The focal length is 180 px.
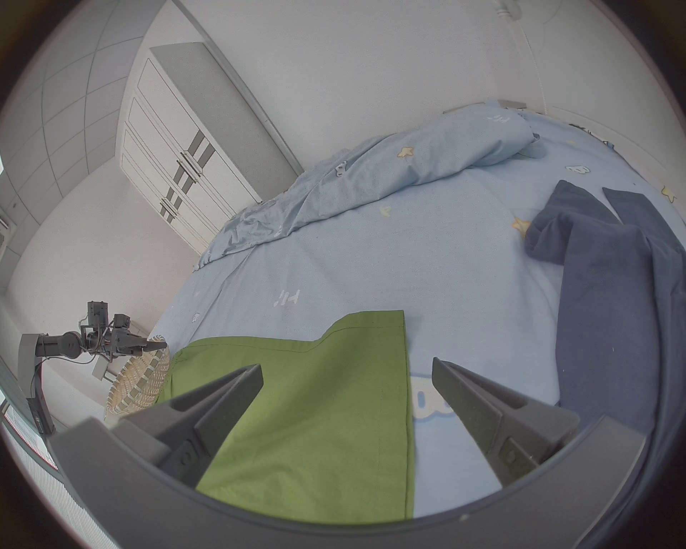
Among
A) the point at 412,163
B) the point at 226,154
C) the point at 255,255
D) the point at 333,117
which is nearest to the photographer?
the point at 412,163

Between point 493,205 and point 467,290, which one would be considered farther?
point 493,205

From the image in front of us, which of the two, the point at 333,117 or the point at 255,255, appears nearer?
the point at 255,255

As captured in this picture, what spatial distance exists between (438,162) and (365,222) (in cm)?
18.2

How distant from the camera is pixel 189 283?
2.858 ft

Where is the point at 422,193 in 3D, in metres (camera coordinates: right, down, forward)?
(0.145, -0.146, 0.298)

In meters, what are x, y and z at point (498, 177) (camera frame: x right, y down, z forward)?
(0.254, -0.156, 0.220)

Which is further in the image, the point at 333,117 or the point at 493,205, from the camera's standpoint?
the point at 333,117

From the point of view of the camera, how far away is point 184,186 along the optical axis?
116.3 cm

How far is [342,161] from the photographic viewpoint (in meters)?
0.458

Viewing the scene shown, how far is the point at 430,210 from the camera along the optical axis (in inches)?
10.04

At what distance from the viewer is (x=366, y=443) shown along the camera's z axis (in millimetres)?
106

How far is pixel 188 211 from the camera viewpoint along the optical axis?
1.389 metres

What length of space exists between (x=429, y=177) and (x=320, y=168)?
37.8 centimetres

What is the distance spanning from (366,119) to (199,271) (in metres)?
1.408

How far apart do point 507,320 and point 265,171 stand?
1.474m

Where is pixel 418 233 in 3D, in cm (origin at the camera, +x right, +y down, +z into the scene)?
(10.3, -5.6, 23.5)

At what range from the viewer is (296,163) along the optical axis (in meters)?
1.361

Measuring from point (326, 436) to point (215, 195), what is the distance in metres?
1.602

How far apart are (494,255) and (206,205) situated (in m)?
1.805

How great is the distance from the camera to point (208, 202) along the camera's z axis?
49.04 inches

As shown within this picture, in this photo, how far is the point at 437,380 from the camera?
8.0 centimetres

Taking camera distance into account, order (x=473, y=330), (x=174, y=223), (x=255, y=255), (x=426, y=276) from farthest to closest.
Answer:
(x=174, y=223) → (x=255, y=255) → (x=426, y=276) → (x=473, y=330)
